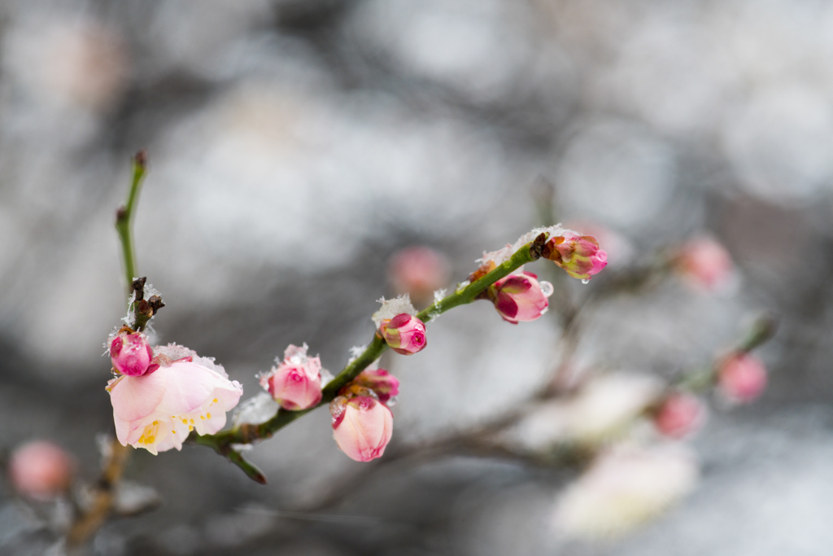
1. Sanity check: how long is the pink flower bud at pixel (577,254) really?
0.4 inches
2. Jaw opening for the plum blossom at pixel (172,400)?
0.9 inches
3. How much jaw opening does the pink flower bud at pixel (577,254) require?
0.3 inches
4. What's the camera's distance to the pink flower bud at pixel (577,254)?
4.6 inches
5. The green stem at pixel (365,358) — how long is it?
2.8 inches
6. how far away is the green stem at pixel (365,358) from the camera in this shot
5.0 inches
